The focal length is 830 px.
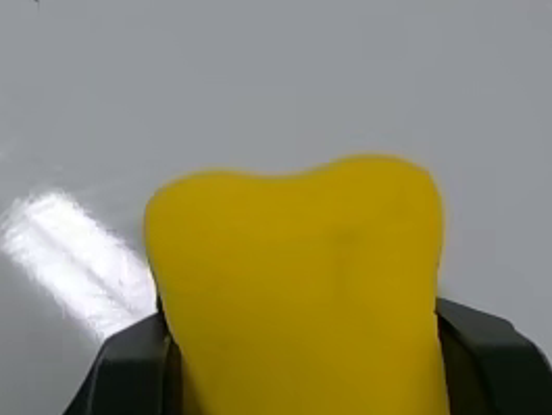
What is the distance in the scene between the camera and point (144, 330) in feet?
0.302

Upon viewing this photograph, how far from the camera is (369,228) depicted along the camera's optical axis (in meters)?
0.097

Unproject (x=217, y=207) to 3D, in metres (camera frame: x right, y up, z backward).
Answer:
(-0.007, 0.000, -0.098)

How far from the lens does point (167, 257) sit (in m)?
0.094

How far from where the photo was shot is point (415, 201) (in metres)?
0.099

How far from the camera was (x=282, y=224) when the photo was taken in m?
0.097

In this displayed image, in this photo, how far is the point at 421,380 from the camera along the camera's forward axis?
8.8 cm

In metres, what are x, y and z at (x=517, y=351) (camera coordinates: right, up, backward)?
(0.024, -0.014, -0.082)

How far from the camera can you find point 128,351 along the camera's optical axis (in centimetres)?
8.4

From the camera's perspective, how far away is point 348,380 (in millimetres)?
87

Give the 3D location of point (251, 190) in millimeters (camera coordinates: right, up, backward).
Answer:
(-3, 2, -99)

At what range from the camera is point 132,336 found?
0.090 m

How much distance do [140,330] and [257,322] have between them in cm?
1.3
